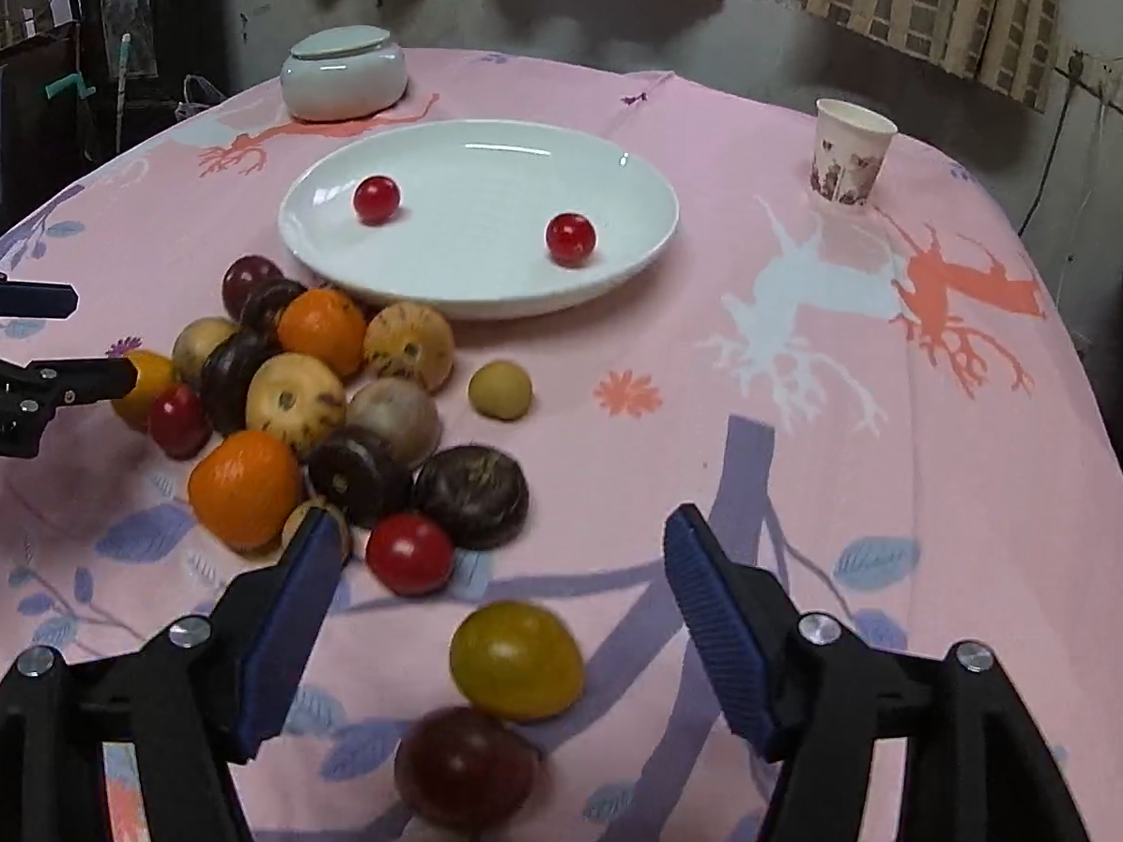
1. Tell me the distance from the viewpoint to the white oval plate at column 479, row 185.
[A] 0.26 metres
[B] 0.10 metres
[C] 0.16 metres
[D] 0.42 metres
[D] 0.42 metres
2. What gripper opening do I need for the small red tomato at column 411, row 553?
[A] 0.07 metres
[B] 0.03 metres
[C] 0.05 metres
[D] 0.02 metres
[B] 0.03 metres
3. Could you estimate how far the yellow-green fruit at column 515, row 664 is from the camera?
[A] 0.09 metres
[B] 0.15 metres
[B] 0.15 metres
